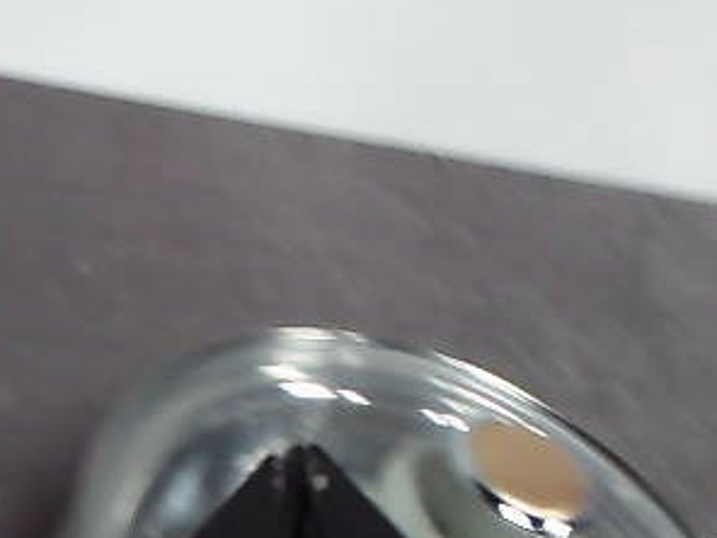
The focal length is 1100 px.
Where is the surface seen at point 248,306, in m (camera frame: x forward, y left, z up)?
(0.656, 0.066, -0.023)

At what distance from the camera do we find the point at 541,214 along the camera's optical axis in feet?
3.028

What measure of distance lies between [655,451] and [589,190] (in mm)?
352

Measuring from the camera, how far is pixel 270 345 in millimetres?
407

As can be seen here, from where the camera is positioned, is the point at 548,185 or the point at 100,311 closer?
the point at 100,311

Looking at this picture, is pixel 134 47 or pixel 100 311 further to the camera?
pixel 134 47

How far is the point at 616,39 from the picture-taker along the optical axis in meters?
0.936

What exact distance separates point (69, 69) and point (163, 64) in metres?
0.069

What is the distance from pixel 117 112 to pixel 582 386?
0.376 meters

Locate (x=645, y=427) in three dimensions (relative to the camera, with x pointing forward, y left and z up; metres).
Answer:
(0.728, -0.186, -0.103)

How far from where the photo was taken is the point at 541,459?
12.73 inches

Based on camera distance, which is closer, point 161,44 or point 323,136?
point 161,44

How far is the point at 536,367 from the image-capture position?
2.402 feet

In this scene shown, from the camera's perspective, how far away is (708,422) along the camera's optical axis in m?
0.761

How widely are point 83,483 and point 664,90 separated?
78.6cm

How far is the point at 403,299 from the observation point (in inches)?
28.88

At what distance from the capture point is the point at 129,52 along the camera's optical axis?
0.794 metres
